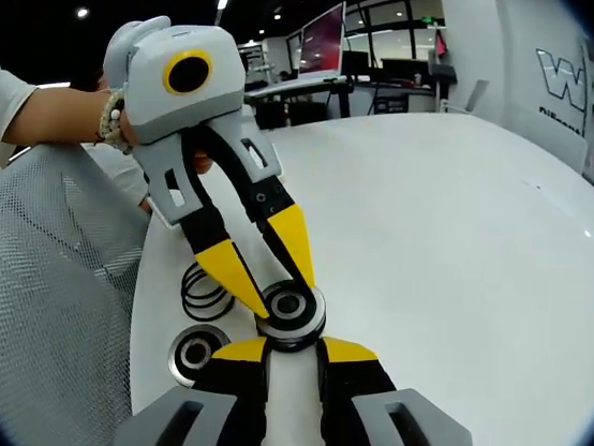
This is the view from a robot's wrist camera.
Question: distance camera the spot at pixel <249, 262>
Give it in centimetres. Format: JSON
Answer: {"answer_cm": 17.9}

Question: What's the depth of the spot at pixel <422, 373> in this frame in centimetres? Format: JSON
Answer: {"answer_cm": 9.2}

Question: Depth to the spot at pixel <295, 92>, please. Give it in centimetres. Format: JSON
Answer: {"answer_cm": 54.9}

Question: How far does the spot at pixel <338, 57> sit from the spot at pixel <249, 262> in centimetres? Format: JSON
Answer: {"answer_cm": 54.0}

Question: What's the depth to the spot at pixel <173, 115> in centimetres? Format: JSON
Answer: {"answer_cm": 10.0}

